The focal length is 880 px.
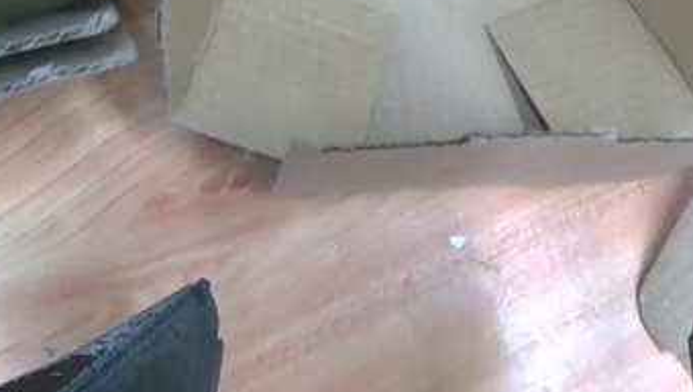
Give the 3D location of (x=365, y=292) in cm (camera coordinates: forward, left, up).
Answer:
(19.7, -0.5, -2.2)

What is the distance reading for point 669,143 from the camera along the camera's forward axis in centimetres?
19.2

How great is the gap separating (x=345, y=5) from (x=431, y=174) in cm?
4.4

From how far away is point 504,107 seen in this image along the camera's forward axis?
20.5 centimetres

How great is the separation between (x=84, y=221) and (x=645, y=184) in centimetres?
12.9

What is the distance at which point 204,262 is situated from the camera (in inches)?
7.63

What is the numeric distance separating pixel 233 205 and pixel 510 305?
0.217ft

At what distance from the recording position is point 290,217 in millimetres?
198

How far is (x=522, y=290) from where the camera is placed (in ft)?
0.660

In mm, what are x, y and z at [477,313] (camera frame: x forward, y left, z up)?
(199, -30, -27)

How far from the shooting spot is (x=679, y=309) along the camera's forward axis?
0.657ft

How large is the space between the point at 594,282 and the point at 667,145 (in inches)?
1.45

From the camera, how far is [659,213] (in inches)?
8.23

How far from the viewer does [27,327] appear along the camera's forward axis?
187mm

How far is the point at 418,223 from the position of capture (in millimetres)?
201

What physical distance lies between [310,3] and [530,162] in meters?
0.061

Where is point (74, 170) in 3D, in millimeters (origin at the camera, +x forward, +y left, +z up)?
(194, 56, 5)

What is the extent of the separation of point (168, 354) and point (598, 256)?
11.7 cm
